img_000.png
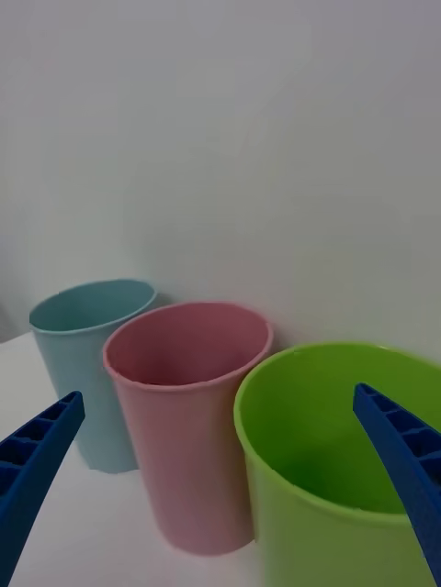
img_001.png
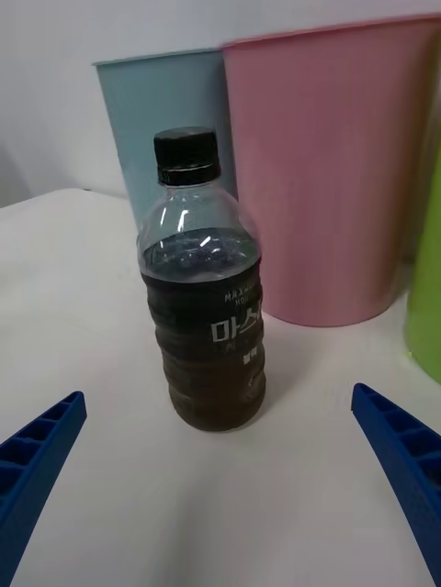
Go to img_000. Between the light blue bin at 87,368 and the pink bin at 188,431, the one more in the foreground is the pink bin.
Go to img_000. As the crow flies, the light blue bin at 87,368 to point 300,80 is 35 centimeters.
